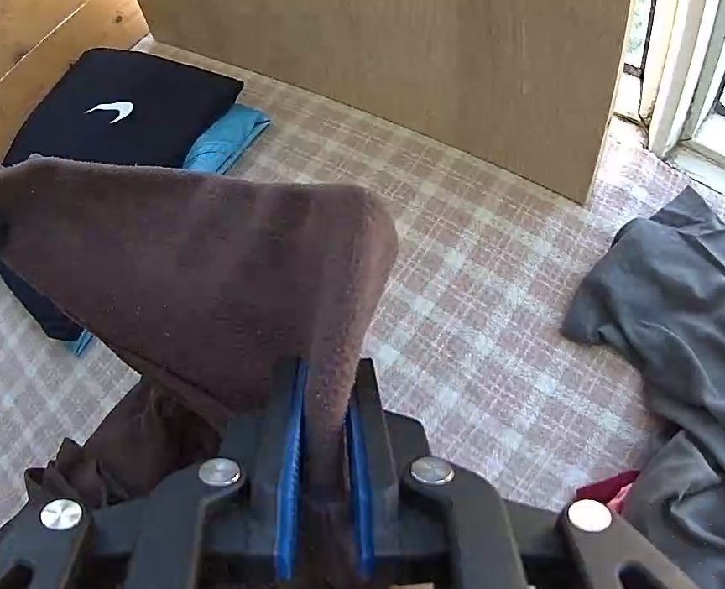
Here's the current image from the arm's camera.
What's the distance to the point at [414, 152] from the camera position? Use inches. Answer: 14.9 inches.
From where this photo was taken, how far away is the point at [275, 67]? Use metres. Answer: 0.443 metres.
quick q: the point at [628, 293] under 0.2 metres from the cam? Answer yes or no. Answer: No.
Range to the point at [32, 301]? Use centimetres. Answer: 37.6 centimetres.
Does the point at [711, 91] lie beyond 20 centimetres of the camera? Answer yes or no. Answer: Yes.
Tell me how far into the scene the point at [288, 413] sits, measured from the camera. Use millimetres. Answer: 99 millimetres.
